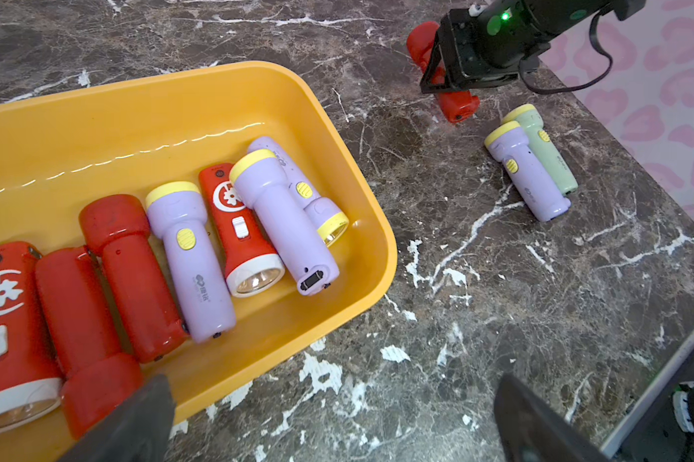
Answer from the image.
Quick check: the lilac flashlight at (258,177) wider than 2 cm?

Yes

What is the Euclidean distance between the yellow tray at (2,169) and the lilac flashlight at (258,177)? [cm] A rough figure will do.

21 cm

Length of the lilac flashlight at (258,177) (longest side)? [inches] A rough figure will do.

5 in

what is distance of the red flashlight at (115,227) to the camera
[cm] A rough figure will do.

25 cm

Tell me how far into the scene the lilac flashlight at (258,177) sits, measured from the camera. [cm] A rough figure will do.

28 cm

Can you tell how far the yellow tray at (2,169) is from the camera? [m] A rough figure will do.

0.28 m

